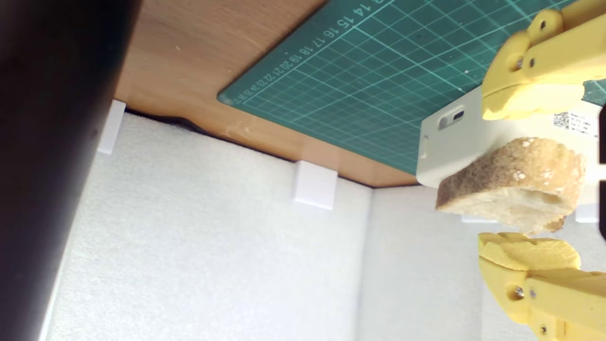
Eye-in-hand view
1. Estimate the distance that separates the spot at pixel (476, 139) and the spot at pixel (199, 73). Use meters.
0.239 m.
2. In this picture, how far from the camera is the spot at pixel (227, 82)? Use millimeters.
340 mm.
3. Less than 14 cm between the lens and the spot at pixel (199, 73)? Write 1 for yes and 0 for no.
0
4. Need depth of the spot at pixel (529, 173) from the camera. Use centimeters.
19.7 cm.
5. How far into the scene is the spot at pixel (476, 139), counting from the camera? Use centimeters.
25.3 cm.
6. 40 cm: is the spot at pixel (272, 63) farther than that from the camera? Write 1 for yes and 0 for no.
0
